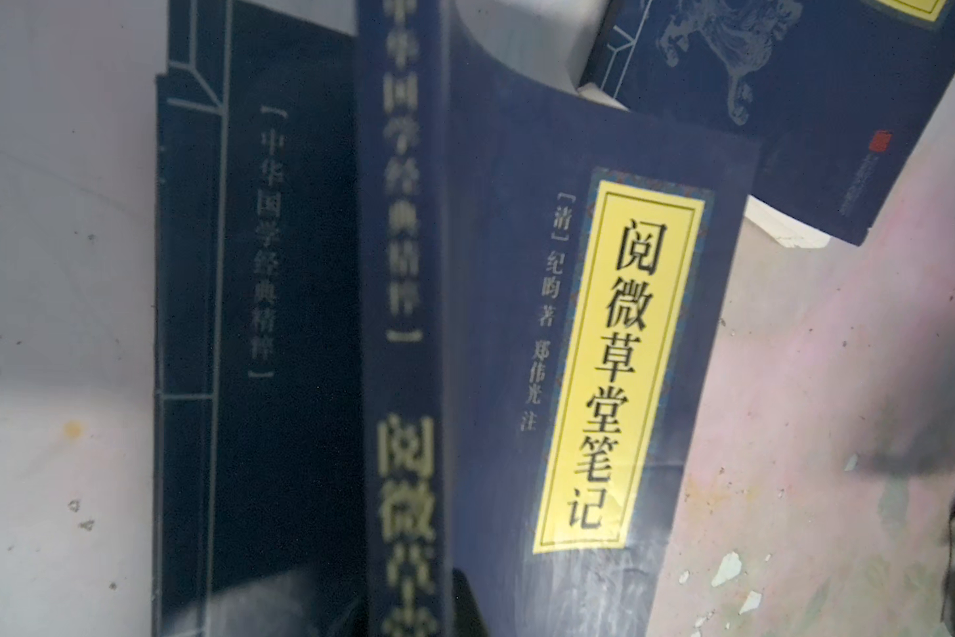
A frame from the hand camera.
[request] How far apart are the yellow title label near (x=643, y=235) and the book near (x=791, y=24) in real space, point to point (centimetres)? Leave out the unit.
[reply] 12.1
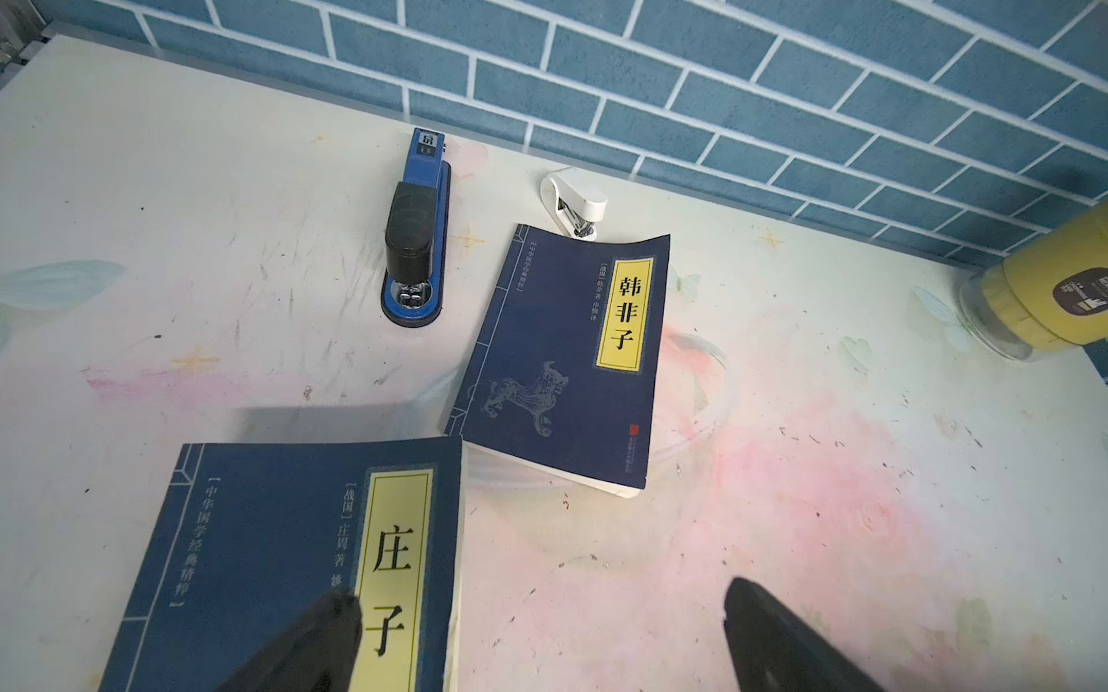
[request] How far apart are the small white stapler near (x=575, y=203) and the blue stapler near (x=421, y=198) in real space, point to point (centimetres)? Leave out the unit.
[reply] 12.8
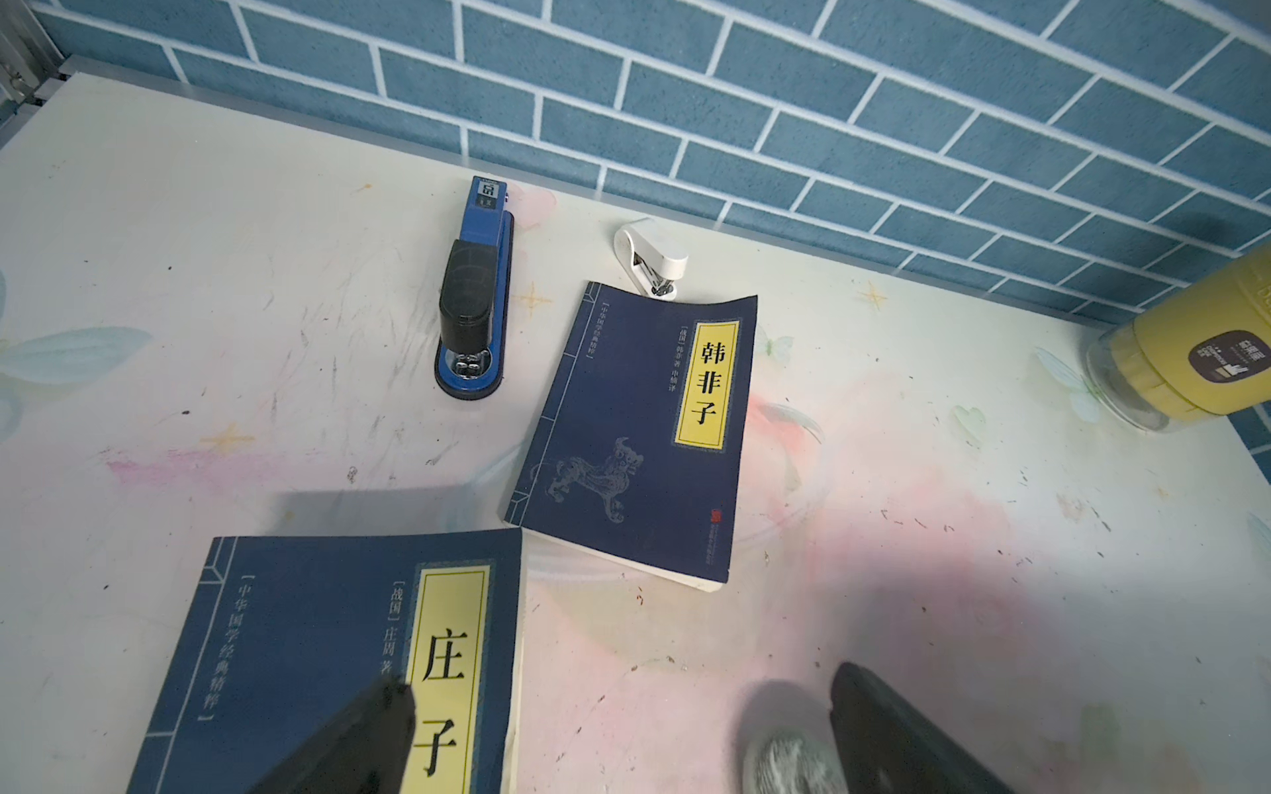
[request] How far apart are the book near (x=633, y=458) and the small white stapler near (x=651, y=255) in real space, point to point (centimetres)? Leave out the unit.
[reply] 14.5
